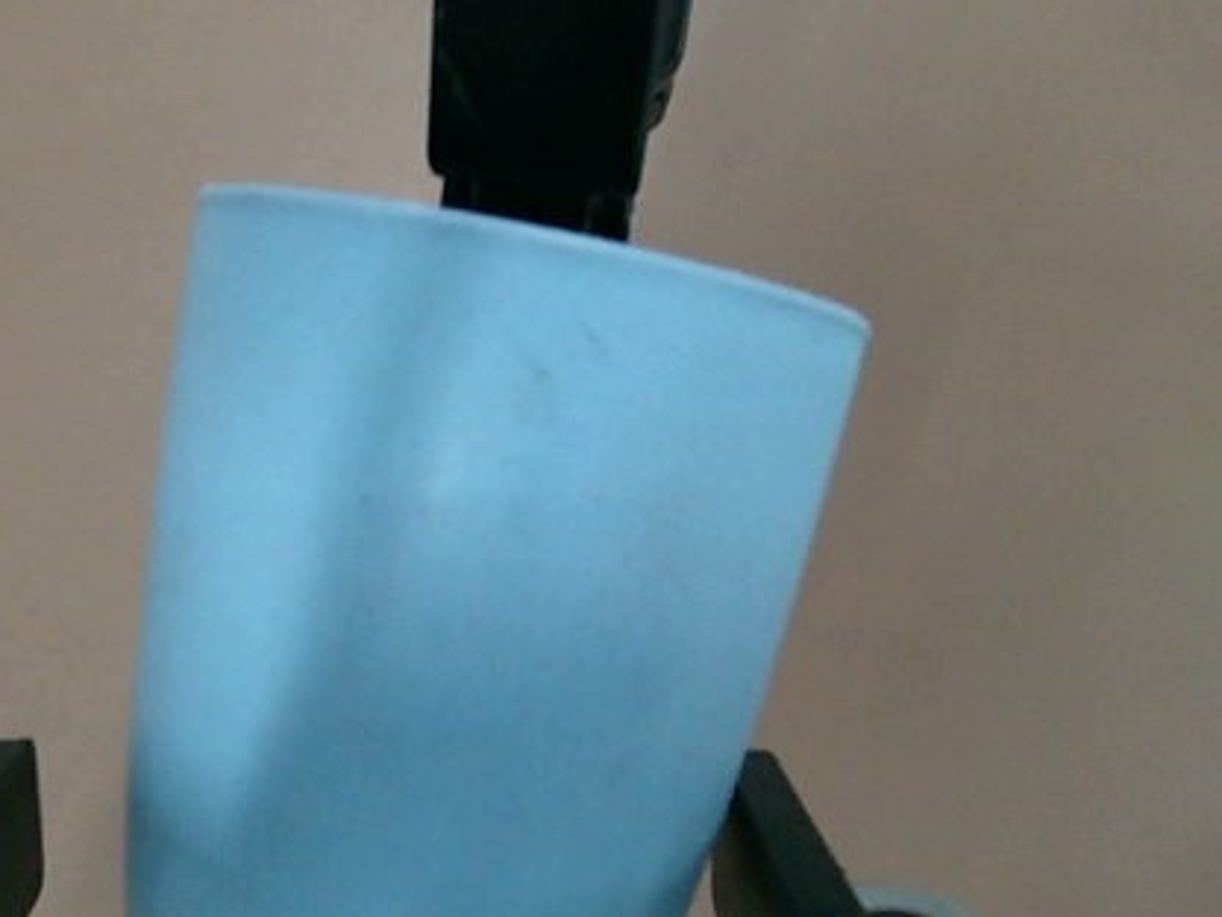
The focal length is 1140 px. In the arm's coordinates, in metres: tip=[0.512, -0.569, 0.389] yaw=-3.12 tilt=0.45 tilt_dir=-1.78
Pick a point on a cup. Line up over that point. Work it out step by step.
Cup: at (497, 471)
Where the gripper would land: (372, 813)
Gap right in the picture ≈ 0.009 m
Gap up in the picture ≈ 0.032 m
Picture right, in the arm's axes = (cos(yaw), sin(yaw)) = (cos(-3.12), sin(-3.12)) = (-1.000, -0.022)
Picture up, in the arm's axes = (-sin(yaw), cos(yaw)) = (0.022, -1.000)
Move = gap right * picture right + gap up * picture up = 0.009 * (-1.000, -0.022) + 0.032 * (0.022, -1.000) = (-0.008, -0.032) m
Target = tip + move = (0.512, -0.569) + (-0.008, -0.032) = (0.504, -0.601) m
Distance to move = sqrt((-0.008)^2 + (-0.032)^2) = 0.033 m
Lined up before moving (within 0.02 m)? 0.033 >= 0.02, so no
